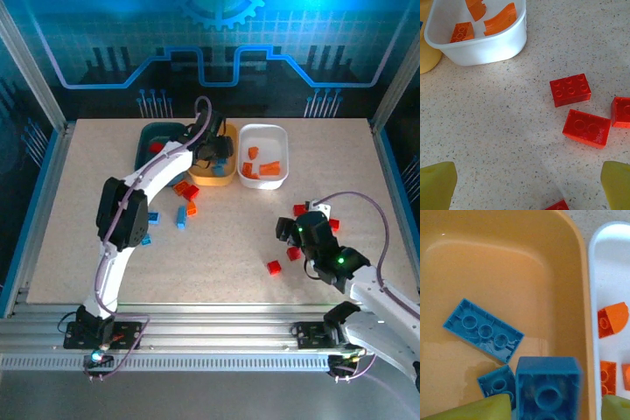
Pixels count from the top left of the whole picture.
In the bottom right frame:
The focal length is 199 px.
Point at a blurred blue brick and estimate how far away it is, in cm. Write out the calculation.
Location: (545, 378)
Opposite edges: (517, 405), (577, 405)
Size in the image = 577 − 517 = 60 px
Physical size ≈ 2.7 cm
Distance = focal length × physical size ÷ size in the image = 199 × 2.7 ÷ 60 = 9.0 cm
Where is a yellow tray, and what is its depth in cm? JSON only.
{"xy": [517, 271], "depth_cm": 22.2}
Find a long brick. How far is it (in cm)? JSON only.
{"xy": [484, 330], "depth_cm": 17.9}
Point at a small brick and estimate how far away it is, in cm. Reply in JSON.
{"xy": [496, 382], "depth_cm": 17.6}
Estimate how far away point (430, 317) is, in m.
0.184
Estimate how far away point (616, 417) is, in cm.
7.3
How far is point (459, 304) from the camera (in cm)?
17.3
